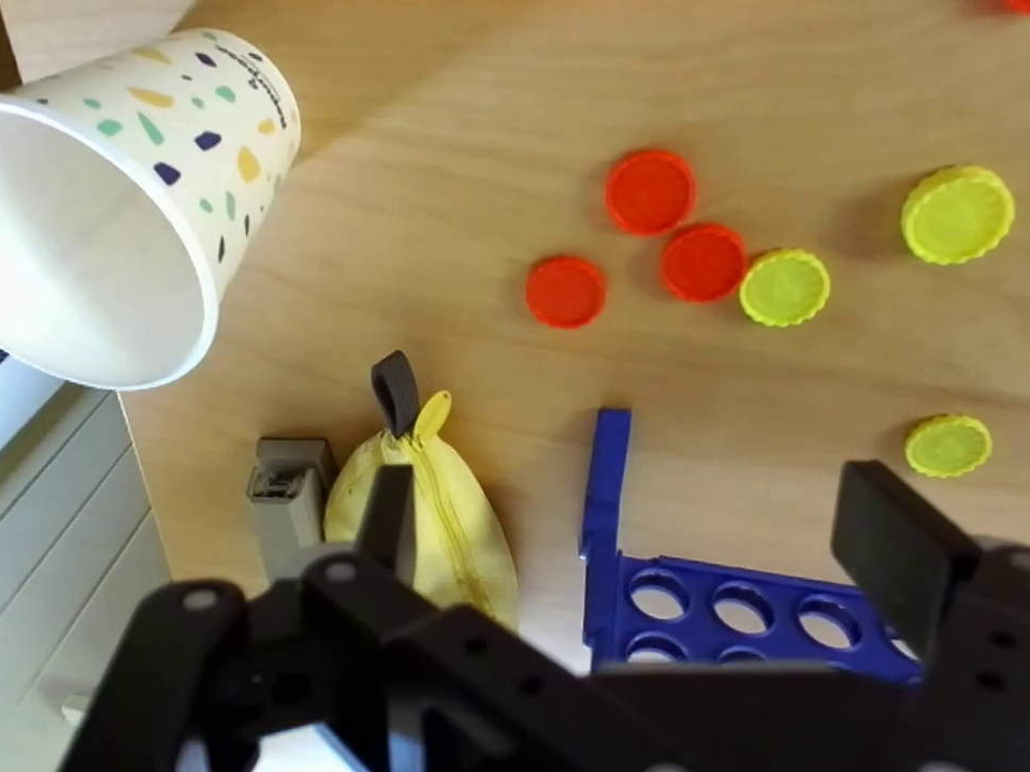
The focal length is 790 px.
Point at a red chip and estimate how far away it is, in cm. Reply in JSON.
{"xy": [702, 261], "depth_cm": 29.8}
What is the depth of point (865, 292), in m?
0.30
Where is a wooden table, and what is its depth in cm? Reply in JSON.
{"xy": [455, 117], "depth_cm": 28.3}
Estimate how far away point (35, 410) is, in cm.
91.0
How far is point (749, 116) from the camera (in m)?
0.27
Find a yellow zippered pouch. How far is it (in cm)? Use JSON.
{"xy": [459, 527], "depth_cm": 38.3}
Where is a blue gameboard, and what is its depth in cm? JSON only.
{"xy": [784, 614], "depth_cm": 33.2}
